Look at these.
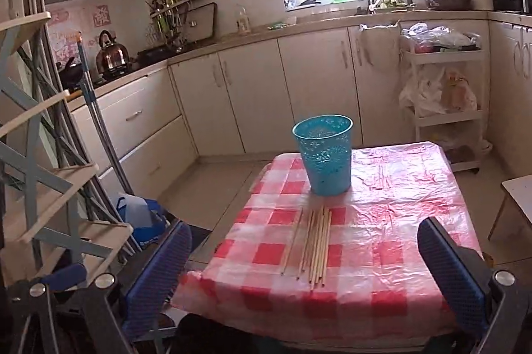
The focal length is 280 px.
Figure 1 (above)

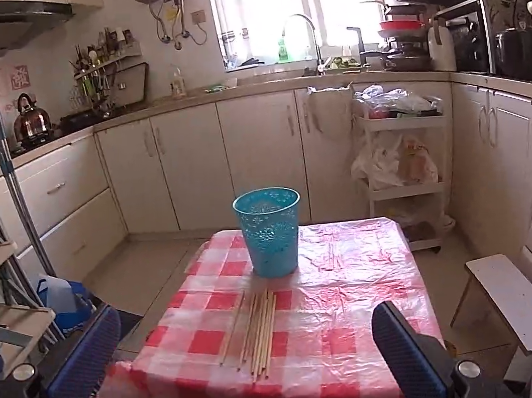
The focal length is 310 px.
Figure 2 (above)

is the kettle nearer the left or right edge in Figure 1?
Left

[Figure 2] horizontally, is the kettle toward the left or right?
Left

